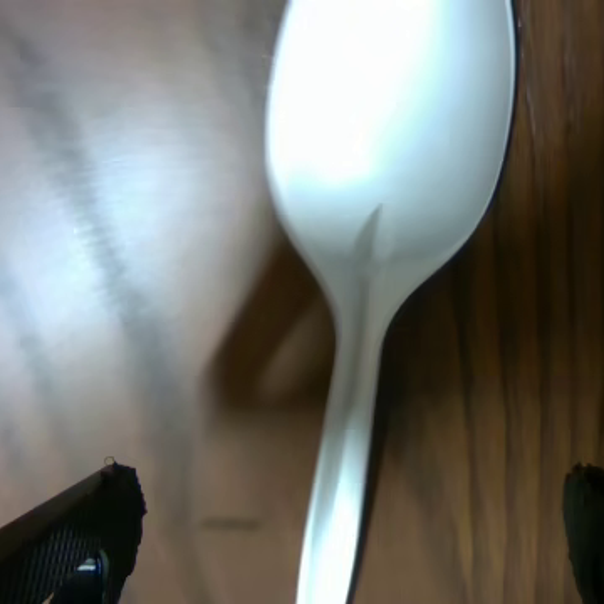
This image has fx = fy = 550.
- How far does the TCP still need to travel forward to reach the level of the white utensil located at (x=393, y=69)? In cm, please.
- 1.8 cm
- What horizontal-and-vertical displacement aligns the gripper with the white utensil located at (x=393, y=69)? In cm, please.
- 0.8 cm right, then 6.8 cm up
